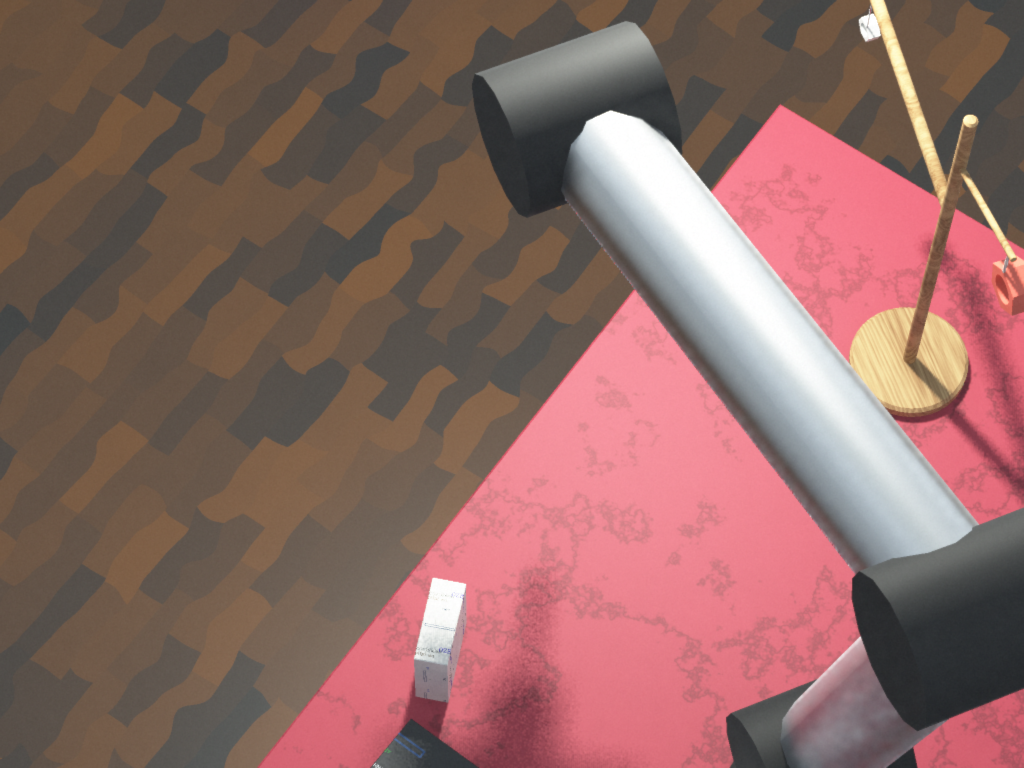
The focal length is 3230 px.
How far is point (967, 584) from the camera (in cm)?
198.1
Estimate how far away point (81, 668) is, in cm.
342.7
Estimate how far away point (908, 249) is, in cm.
291.1
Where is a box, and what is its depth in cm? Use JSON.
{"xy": [440, 640], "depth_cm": 264.5}
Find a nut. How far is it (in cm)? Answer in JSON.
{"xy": [871, 28], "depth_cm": 268.4}
